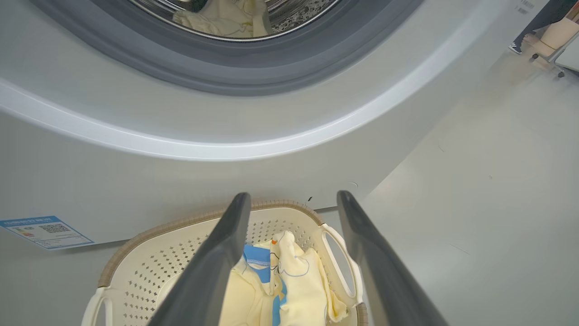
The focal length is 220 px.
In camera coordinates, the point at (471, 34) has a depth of 18.8 centimeters.
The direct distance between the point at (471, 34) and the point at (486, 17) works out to 1.5 centimeters.
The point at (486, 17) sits 17.8 centimeters from the camera.
